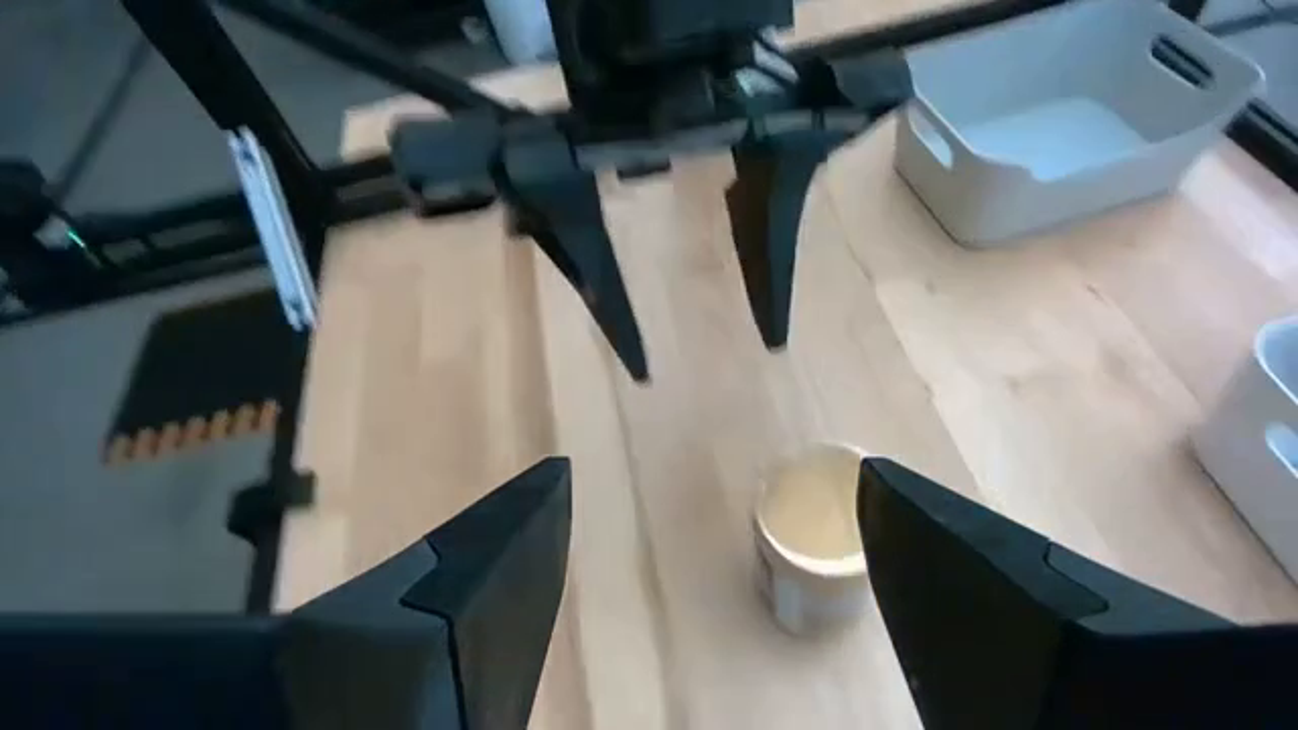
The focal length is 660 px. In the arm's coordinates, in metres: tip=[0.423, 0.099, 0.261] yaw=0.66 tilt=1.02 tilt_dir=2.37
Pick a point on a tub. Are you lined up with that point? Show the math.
Tub: at (816, 532)
Spot straight below the gripper: below the picture
Error right in the picture ~ 0.020 m
Error up in the picture ~ 0.054 m
Picture right, in the arm's axes = (cos(yaw), sin(yaw)) = (cos(0.66), sin(0.66)) = (0.790, 0.613)
Picture up, in the arm's axes = (-sin(yaw), cos(yaw)) = (-0.613, 0.790)
Move = error right * picture right + error up * picture up = 0.020 * (0.790, 0.613) + 0.054 * (-0.613, 0.790) = (-0.017, 0.055) m
New position = tip + move = (0.423, 0.099) + (-0.017, 0.055) = (0.406, 0.154) m
Distance to move = sqrt((-0.017)**2 + 0.055**2) = 0.058 m
Lined up (within 0.02 m)? 0.058 >= 0.02, so no
